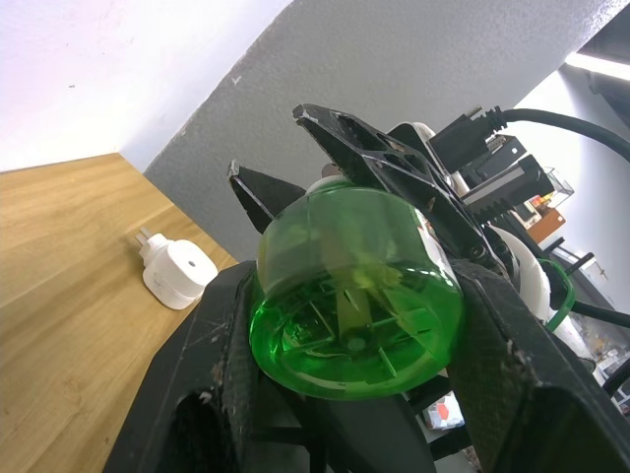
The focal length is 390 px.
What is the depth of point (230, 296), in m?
0.07
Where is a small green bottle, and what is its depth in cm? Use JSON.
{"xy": [357, 317], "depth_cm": 7.5}
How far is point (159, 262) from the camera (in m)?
0.36
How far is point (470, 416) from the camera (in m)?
0.07
